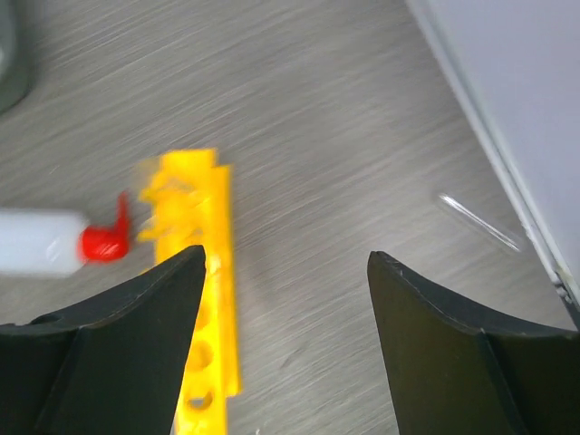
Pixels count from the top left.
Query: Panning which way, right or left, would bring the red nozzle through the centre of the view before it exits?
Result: left
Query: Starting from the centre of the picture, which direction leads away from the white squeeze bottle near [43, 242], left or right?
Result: right
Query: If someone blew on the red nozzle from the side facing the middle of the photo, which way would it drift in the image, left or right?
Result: left
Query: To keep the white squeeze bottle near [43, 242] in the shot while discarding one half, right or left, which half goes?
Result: right
